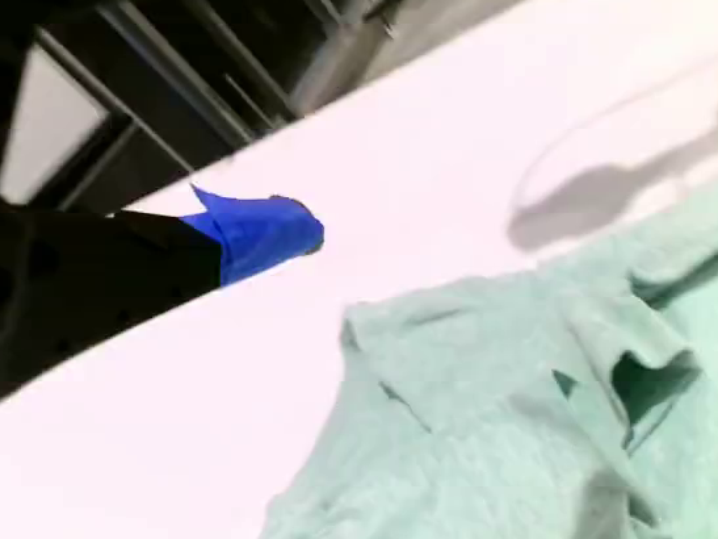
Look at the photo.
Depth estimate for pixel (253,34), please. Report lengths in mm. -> 1833 mm
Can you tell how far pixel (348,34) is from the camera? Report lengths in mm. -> 1983 mm
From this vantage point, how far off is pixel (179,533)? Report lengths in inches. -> 9.2 in
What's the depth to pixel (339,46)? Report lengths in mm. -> 1969 mm
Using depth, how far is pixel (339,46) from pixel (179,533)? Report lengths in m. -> 1.993 m
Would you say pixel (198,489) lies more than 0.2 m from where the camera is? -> Yes
